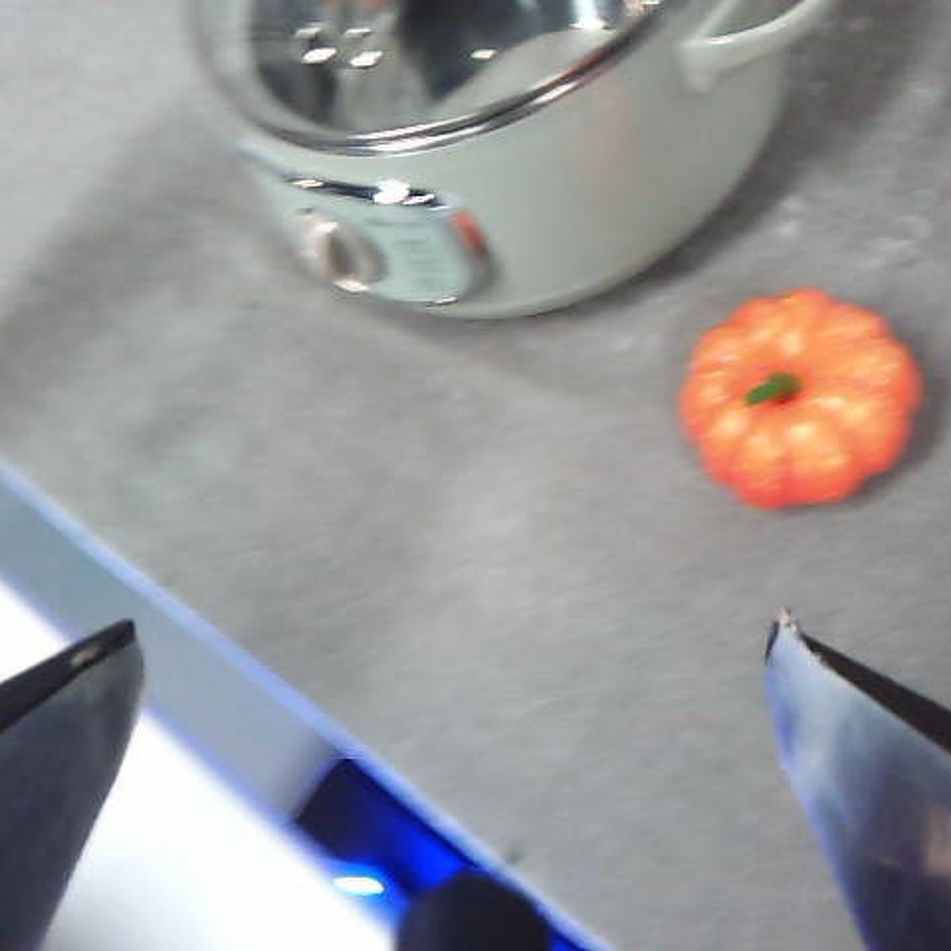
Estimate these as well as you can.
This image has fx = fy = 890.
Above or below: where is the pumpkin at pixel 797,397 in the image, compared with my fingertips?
Above.
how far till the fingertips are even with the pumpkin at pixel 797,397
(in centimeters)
19.4 centimeters.
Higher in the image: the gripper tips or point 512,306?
Point 512,306.
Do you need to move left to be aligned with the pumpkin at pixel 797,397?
No.
